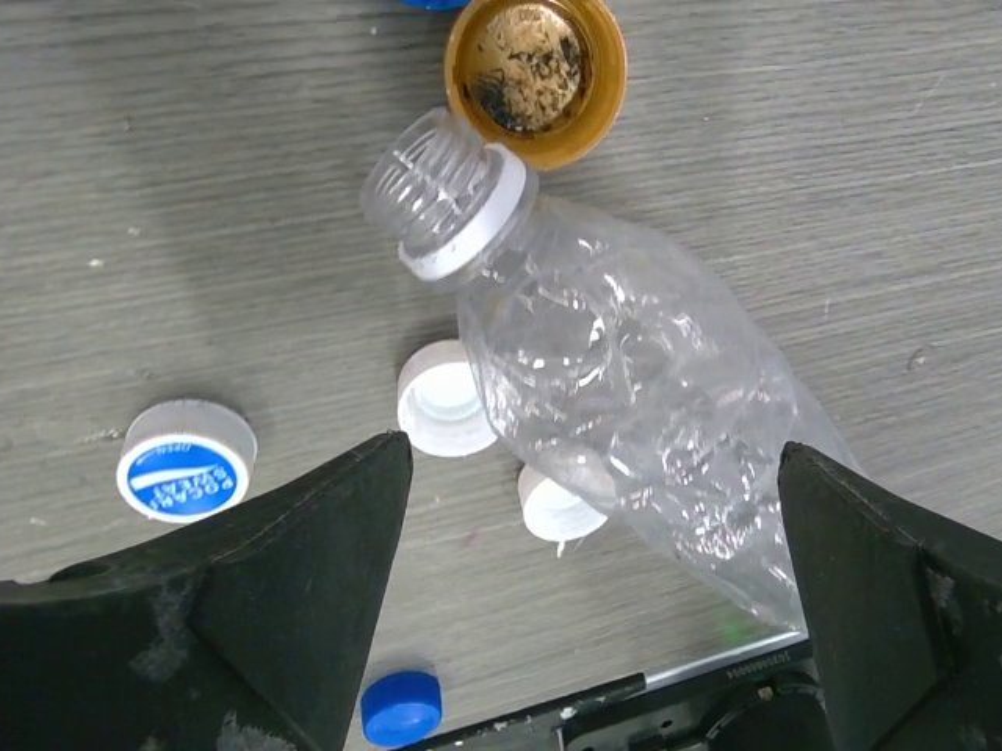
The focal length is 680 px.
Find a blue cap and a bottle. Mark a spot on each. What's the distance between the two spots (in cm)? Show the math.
Blue cap: at (403, 697), depth ≈ 25.3 cm
Bottle: at (642, 395), depth ≈ 15.4 cm
Gap in the image plane ≈ 14.4 cm
Depth gap = 25.3 − 15.4 = 9.9 cm
Straight-line distance = √(gap in the image plane² + depth gap²) = √(14.4² + 9.9²) = 17.5 cm
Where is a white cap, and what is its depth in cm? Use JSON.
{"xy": [191, 445], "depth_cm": 16.5}
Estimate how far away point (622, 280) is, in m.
0.146
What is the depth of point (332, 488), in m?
0.110
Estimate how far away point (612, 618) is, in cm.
28.3
